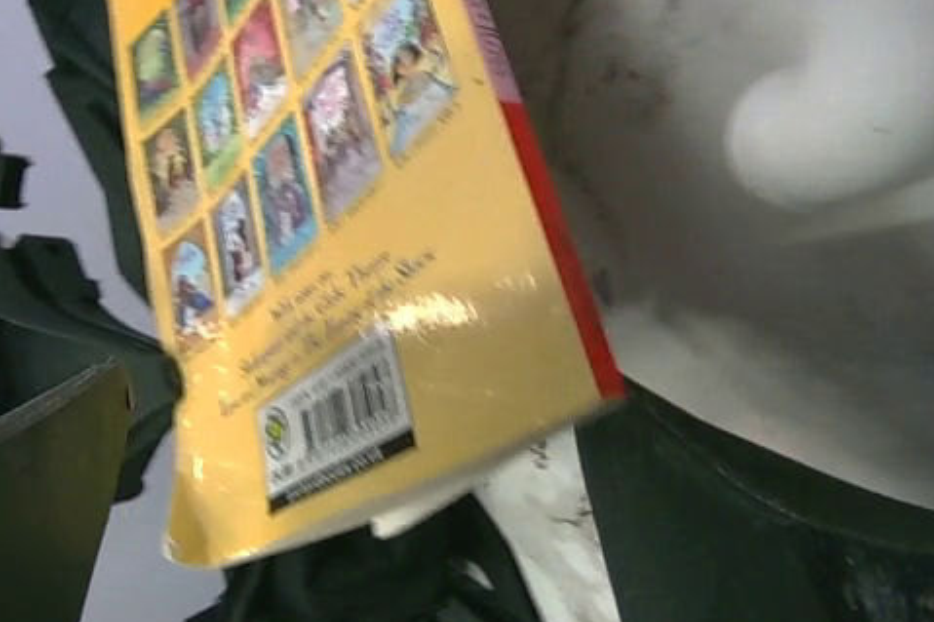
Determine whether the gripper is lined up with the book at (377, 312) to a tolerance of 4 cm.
Yes.
